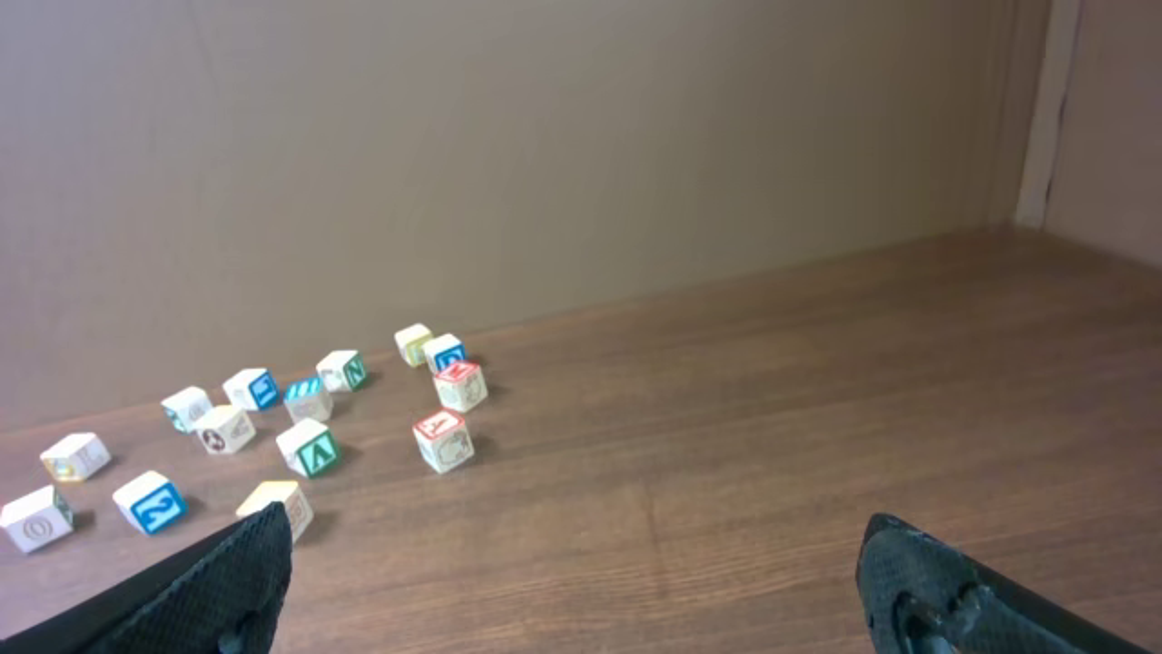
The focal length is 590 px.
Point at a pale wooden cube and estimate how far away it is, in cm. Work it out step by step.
Pixel: (224, 429)
Edge pixels: (211, 411), (238, 448)
Apparent size = √((238 − 211)² + (448 − 411)²) = 46 px
Physical size ≈ 3.9 cm
Depth = focal length × physical size ÷ apparent size = 590 × 3.9 ÷ 46 = 50.0 cm
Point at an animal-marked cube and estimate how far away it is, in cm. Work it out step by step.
Pixel: (151, 502)
Edge pixels: (135, 480), (166, 527)
Apparent size = √((166 − 135)² + (527 − 480)²) = 56 px
Physical size ≈ 4.1 cm
Depth = focal length × physical size ÷ apparent size = 590 × 4.1 ÷ 56 = 43.2 cm
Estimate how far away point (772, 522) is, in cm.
33.3
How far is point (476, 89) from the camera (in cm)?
53.9
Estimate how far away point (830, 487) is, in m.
0.35
